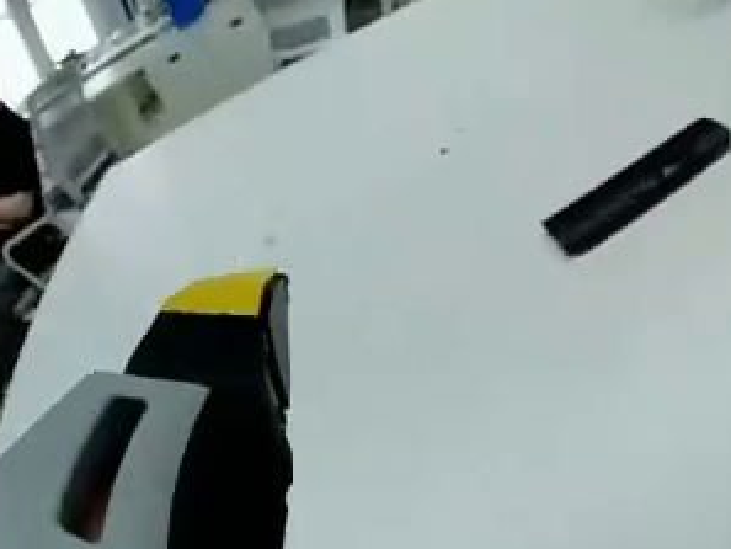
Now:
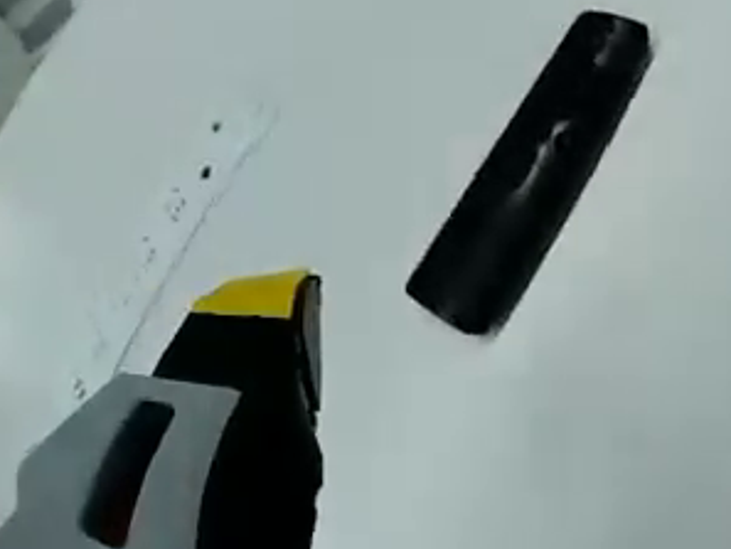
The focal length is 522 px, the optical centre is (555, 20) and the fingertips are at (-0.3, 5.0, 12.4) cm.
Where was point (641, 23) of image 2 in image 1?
[730, 131]
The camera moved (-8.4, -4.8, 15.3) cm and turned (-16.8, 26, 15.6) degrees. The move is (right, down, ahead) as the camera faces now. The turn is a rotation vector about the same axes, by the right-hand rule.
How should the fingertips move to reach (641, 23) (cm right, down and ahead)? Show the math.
Match in image 1: (730, 131)
Lens distortion: too large to triangulate
Depth by eye ≈ 24.2 cm
Right of the camera = (x - centre x) * depth / focal length = (641 - 555) * 24.2 / 522 = 4.0 cm
Down from the camera = (y - centre y) * depth / focal length = (23 - 20) * 24.2 / 522 = 0.1 cm
Offset = (right, down, depth) - fingertips = (4.0, 0.1, 24.2) - (-0.3, 5.0, 12.4) = (4.3, -4.9, 11.8) cm
Between the fingers? no
